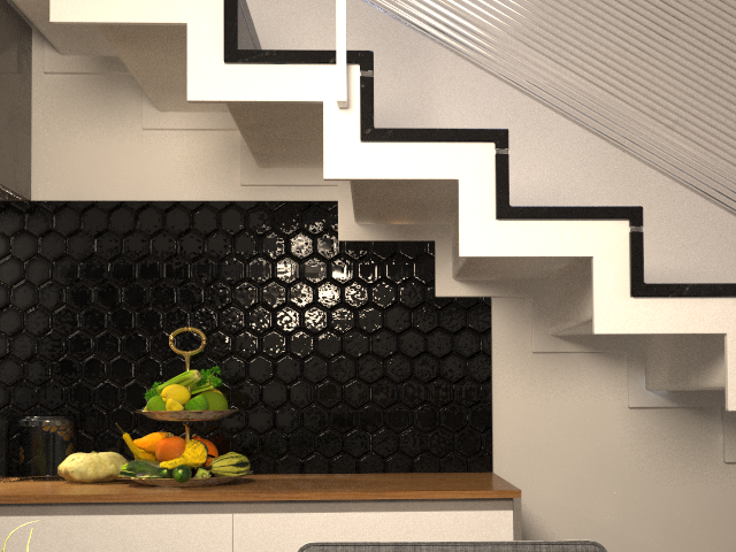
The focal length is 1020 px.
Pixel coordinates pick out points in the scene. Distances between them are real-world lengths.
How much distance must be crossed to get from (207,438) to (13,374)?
607mm

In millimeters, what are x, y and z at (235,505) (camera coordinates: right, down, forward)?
(-324, 558, 2458)

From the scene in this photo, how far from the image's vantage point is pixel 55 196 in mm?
3153

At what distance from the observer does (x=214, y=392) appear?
8.92 ft

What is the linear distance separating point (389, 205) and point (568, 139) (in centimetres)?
70

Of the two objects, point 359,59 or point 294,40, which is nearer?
point 359,59

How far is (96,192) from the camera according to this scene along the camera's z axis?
3156 mm

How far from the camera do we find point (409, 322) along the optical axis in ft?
10.1

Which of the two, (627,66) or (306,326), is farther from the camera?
(306,326)

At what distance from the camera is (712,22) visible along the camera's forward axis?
2.22m

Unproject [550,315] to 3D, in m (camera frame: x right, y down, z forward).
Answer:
(0.55, 0.12, 3.05)

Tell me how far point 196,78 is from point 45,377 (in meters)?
1.23

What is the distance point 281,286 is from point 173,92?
2.08ft

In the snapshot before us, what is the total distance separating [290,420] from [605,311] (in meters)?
1.19

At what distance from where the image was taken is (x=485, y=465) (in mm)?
3030

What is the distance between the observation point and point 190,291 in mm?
3099

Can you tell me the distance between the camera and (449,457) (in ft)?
9.95

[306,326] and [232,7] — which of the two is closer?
[232,7]

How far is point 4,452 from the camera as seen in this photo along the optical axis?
2.91m

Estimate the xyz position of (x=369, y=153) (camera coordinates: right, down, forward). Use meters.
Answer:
(0.00, -0.26, 2.25)

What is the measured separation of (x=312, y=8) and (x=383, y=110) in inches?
15.1
